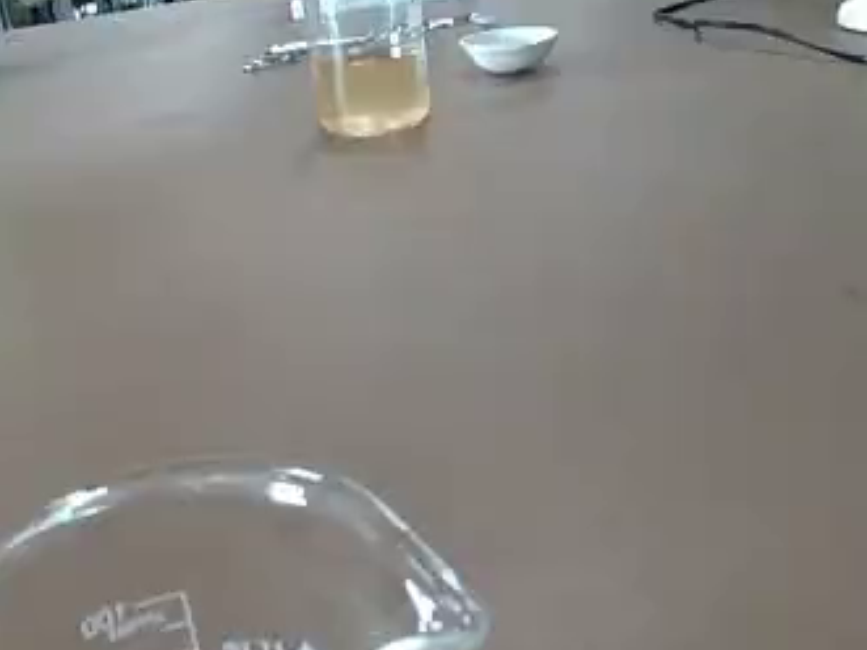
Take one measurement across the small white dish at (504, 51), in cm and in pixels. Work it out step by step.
Physical span ≈ 5.6 cm
Edges: (467, 51), (548, 51)
Span in pixels = 548 - 467 = 81 px
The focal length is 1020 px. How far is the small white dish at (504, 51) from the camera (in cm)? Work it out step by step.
Depth = focal length · physical span / span in pixels = 1020 · 5.6 / 81 = 70.5 cm
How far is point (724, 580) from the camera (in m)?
0.208
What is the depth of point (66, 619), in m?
0.134
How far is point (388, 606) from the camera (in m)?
0.119
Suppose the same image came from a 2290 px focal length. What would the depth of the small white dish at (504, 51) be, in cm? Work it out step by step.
Depth = focal length · physical span / span in pixels = 2290 · 5.6 / 81 = 158.3 cm
